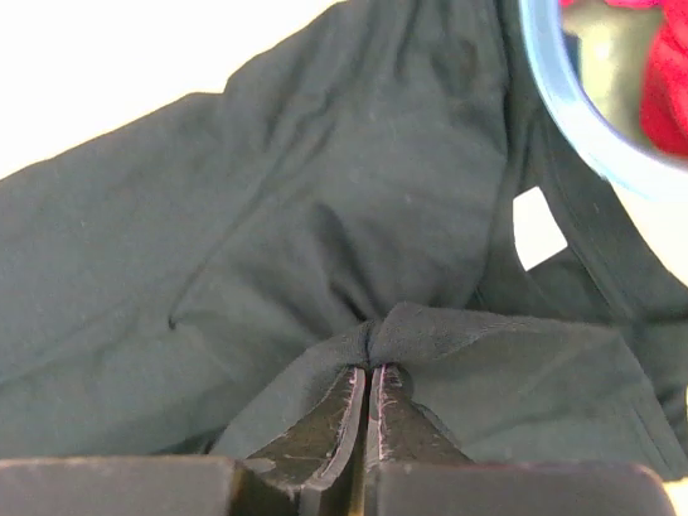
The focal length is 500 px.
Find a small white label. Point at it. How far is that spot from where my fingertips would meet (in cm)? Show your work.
Where the fingertips would meet: at (371, 371), depth: about 14.9 cm
Small white label: at (538, 227), depth: about 24.6 cm
Forward = object depth - fingertip depth = 24.6 - 14.9 = 9.7 cm
Right of the fingertips: about 7.9 cm
Down from the fingertips: about -5.8 cm
Distance = sqrt(forward^2 + right^2 + down^2) = sqrt(9.7^2 + 7.9^2 + (-5.8)^2) = 13.8 cm
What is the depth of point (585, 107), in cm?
16.9
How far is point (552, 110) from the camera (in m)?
0.172
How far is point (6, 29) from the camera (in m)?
0.246
